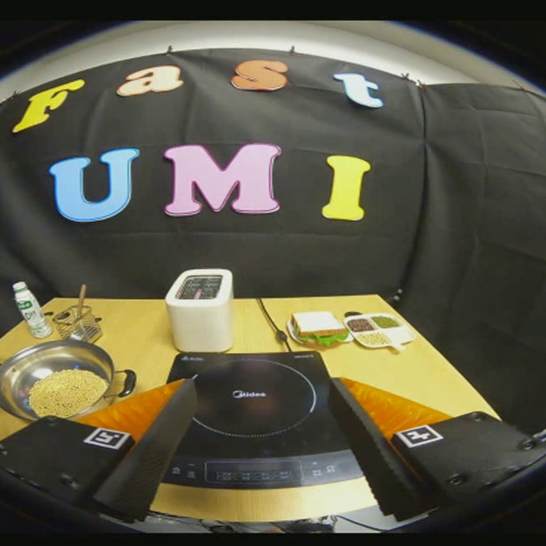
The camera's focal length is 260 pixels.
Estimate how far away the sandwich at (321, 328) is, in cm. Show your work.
True size: about 11.8 cm
Edge pixels: (294, 328), (347, 328)
Size in the image = 347 - 294 = 53 px
Distance from the camera = focal length * true size / size in the image = 260 * 11.8 / 53 = 57.9 cm
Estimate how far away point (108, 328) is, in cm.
64.0
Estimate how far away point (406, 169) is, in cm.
68.3
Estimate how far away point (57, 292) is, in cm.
79.1
